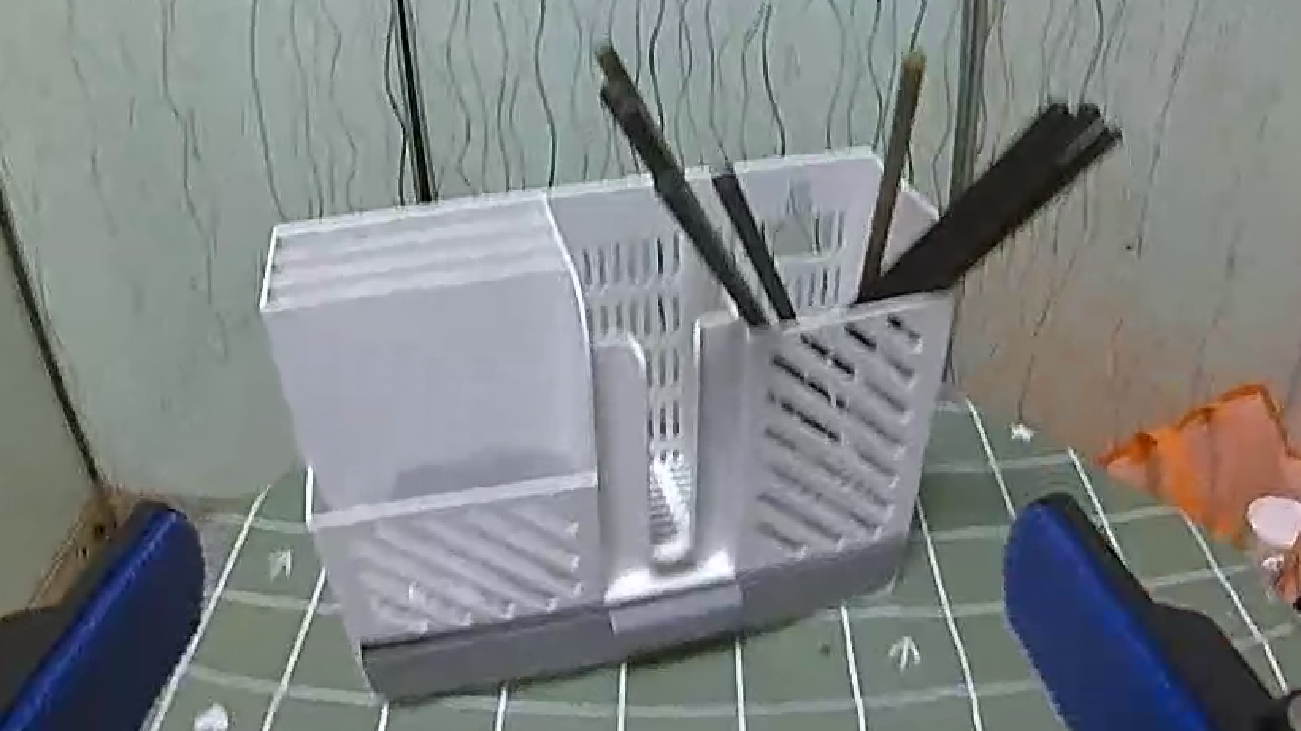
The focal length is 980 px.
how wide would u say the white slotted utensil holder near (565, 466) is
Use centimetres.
Close to 23.6 cm.
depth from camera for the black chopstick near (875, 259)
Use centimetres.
It's about 34.1 cm away.
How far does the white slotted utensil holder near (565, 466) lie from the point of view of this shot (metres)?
About 0.342 m from the camera.
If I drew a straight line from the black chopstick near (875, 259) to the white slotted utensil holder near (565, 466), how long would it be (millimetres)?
The distance is about 133 mm.
